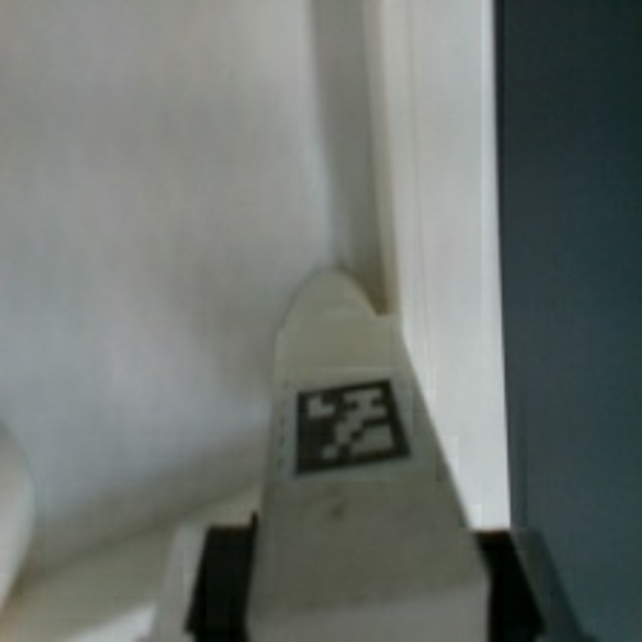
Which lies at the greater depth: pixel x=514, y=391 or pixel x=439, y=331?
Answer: pixel x=514, y=391
